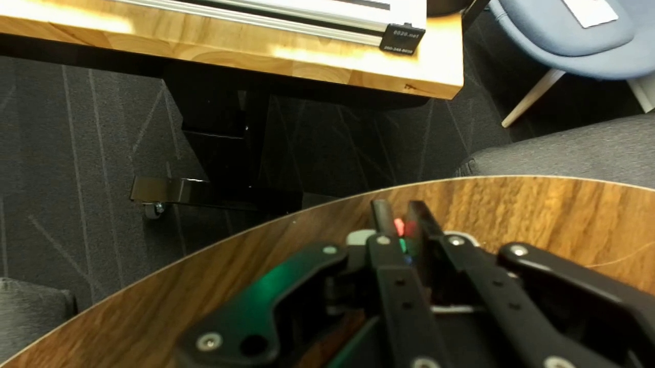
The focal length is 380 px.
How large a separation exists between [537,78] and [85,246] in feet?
5.51

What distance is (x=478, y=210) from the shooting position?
0.614ft

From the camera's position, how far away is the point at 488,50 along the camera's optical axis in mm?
1472

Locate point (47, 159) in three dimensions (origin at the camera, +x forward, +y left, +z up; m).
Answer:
(1.161, 0.874, 0.080)

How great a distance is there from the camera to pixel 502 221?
0.19 metres

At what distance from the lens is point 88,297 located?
1076 millimetres

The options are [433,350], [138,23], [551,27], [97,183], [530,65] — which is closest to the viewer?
[433,350]

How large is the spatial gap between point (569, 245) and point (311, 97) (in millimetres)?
333

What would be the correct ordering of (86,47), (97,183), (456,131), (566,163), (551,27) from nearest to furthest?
(86,47)
(566,163)
(551,27)
(97,183)
(456,131)

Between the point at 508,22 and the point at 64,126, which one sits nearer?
the point at 508,22

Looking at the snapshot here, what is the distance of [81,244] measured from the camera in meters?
1.11

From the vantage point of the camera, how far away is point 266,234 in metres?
0.17

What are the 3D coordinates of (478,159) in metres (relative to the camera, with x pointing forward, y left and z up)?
(0.979, -0.387, 0.068)

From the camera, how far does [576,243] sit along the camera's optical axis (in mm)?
189

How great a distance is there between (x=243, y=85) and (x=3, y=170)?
1.12 m

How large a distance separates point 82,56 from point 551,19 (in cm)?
114.1

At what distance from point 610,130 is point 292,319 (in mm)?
1197

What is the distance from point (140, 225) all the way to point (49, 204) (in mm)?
273

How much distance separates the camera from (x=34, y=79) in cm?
122.7

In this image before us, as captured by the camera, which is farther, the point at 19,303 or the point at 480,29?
the point at 480,29

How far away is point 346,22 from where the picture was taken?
0.37 metres

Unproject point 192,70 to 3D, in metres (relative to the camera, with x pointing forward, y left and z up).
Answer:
(0.423, 0.155, 0.129)

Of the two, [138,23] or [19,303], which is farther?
[19,303]
